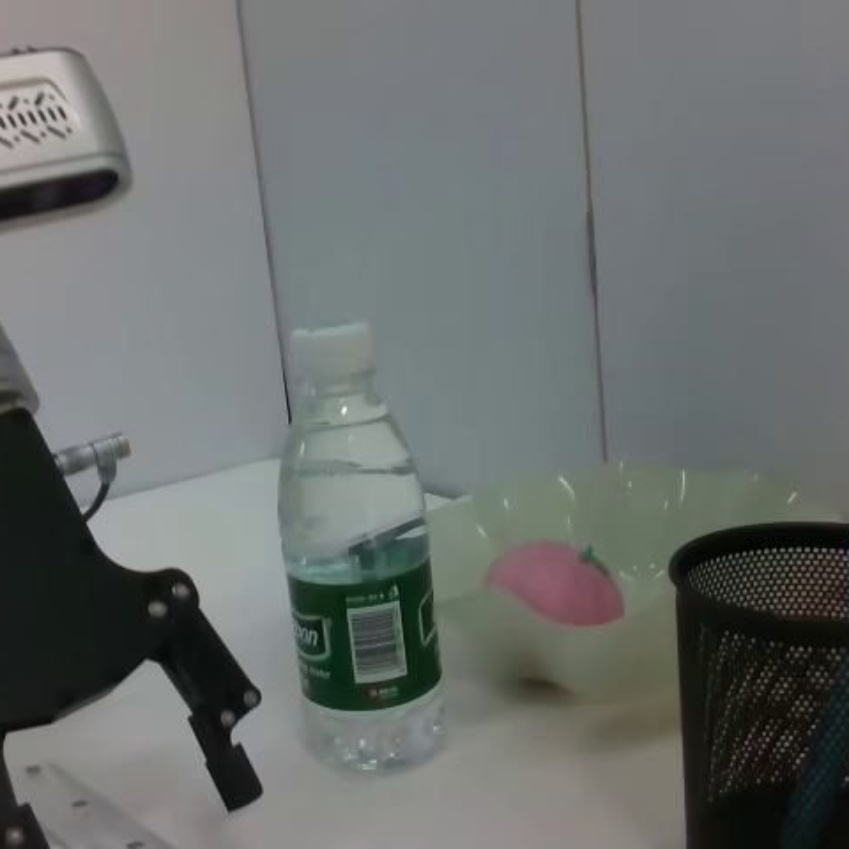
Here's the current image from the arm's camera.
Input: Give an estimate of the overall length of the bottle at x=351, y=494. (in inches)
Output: 7.1 inches
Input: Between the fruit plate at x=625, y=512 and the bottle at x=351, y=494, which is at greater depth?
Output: The fruit plate
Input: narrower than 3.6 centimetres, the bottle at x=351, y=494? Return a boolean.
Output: False
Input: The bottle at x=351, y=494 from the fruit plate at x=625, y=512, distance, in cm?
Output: 24.1 centimetres
